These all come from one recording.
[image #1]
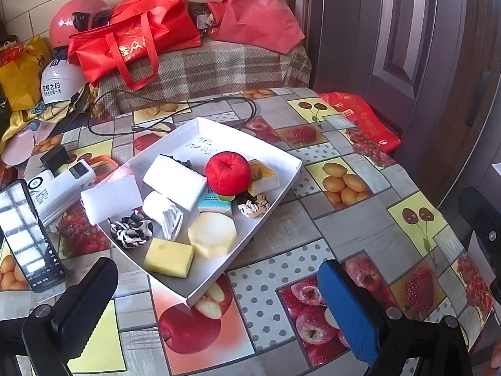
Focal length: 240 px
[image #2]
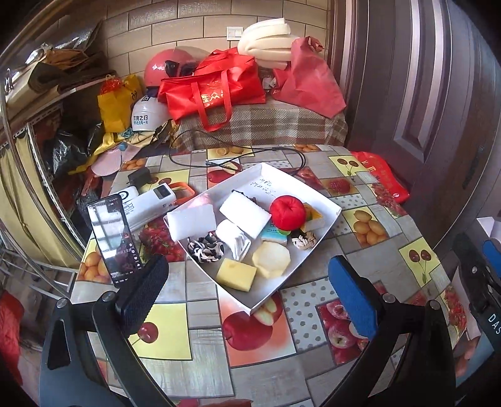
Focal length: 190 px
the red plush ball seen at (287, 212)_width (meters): 0.067
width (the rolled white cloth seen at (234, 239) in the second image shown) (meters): 0.040
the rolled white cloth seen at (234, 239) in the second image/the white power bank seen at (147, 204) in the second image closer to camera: rolled white cloth
